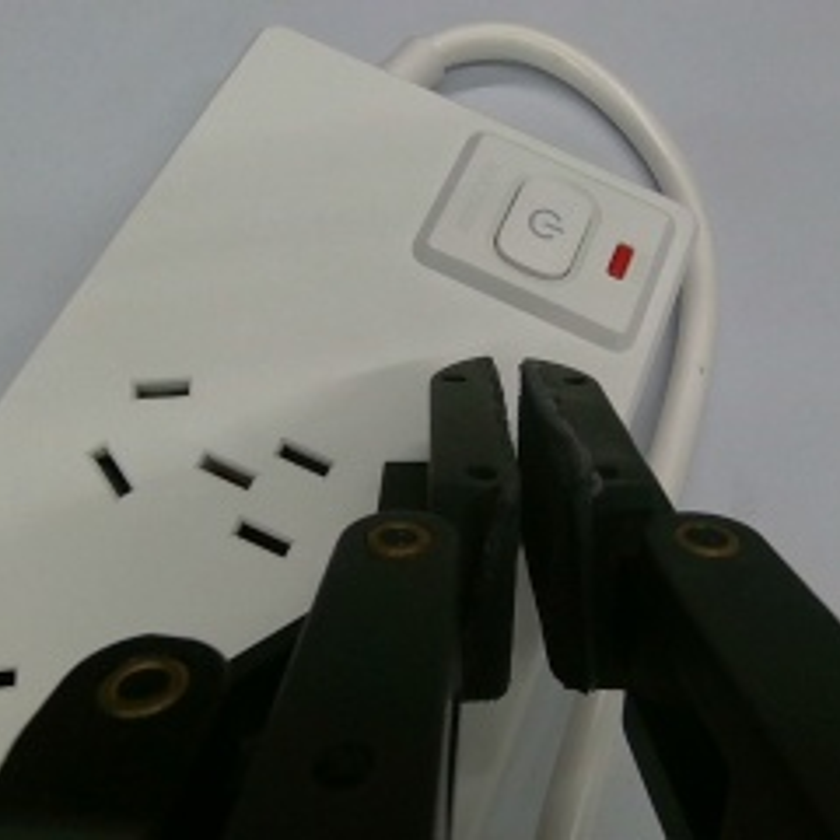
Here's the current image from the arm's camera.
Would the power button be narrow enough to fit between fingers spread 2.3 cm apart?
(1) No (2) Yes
2
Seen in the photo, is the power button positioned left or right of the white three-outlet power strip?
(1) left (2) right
2
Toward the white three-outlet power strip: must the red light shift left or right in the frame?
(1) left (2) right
1
